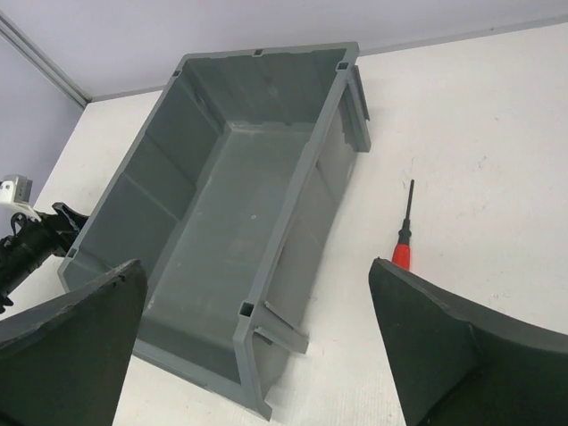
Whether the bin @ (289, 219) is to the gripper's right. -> yes
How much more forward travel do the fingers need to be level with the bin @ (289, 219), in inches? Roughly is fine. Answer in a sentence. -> Projected onto the approach axis, the distance from the fingertips to the bin @ (289, 219) comes to 7 in.
